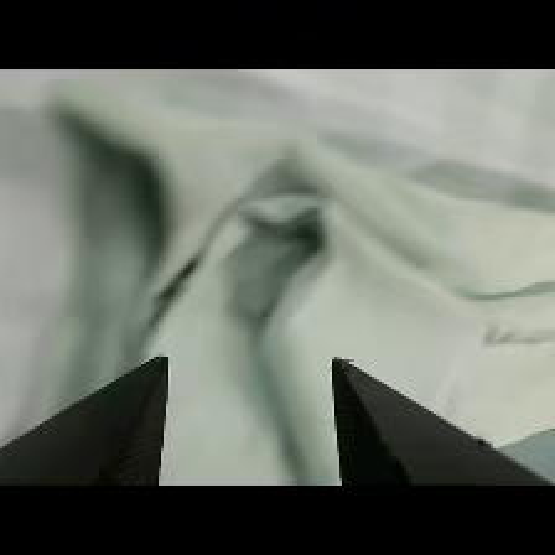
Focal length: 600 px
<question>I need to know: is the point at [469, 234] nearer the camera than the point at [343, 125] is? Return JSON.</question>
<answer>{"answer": false}</answer>
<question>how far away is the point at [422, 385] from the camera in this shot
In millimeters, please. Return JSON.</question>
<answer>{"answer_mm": 350}</answer>
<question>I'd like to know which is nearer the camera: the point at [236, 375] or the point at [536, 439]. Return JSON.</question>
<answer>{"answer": "point at [236, 375]"}</answer>
